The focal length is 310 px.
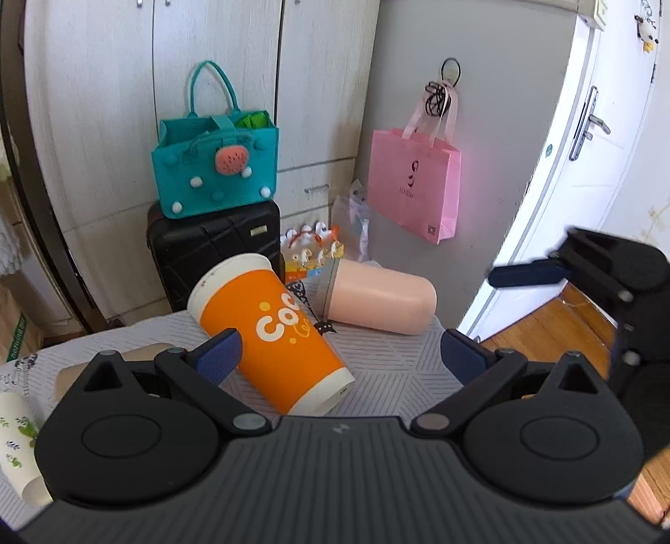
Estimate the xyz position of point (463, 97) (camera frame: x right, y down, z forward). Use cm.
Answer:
(32.8, -42.5, 69.3)

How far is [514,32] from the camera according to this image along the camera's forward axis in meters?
0.493

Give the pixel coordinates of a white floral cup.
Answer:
[16, 448]

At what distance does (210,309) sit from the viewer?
23.1 centimetres

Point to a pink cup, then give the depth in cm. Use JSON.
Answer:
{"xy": [377, 299], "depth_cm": 28.9}

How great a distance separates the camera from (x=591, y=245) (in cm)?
14.9

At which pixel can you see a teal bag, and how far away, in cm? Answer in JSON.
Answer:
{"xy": [213, 167], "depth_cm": 63.3}

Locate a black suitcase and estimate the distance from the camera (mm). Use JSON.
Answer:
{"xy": [209, 247], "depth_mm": 725}

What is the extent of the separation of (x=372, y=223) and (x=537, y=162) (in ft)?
2.196

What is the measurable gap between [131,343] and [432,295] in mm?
303

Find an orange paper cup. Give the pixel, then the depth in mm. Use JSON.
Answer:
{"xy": [268, 330], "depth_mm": 219}

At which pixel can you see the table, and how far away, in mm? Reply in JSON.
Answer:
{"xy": [389, 368], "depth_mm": 282}

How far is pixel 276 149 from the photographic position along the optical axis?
2.298ft

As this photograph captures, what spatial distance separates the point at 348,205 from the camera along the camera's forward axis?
115.7 centimetres

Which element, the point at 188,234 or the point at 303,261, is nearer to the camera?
the point at 188,234

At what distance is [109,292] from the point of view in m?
0.815

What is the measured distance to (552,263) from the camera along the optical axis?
160mm

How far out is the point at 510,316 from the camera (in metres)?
1.140

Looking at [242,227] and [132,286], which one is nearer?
[242,227]

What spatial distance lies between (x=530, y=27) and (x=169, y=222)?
973 millimetres

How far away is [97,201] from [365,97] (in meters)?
0.931

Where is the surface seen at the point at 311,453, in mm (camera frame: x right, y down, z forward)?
(-5, 37, 51)

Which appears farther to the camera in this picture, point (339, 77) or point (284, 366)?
point (339, 77)
